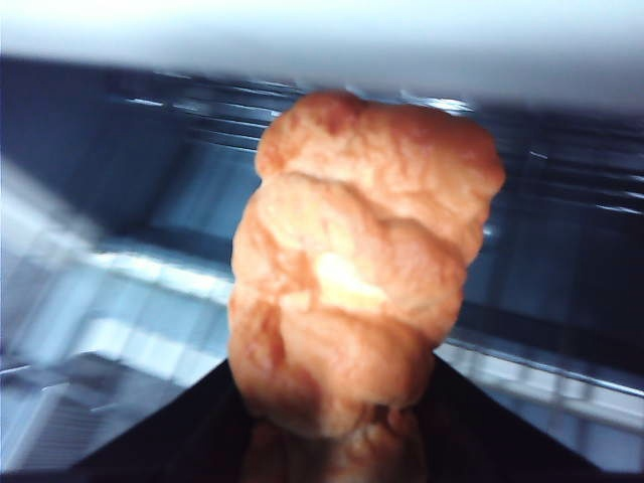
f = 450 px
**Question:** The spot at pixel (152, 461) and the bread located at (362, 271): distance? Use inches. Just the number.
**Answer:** 1.8

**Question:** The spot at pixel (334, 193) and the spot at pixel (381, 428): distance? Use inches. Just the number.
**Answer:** 1.7

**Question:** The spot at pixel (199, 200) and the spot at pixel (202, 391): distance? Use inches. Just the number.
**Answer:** 7.4

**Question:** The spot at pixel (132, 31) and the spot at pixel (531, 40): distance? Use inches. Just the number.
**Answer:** 4.2

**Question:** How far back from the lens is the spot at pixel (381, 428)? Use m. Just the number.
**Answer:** 0.083

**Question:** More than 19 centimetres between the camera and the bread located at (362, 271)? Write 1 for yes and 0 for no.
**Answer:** 0

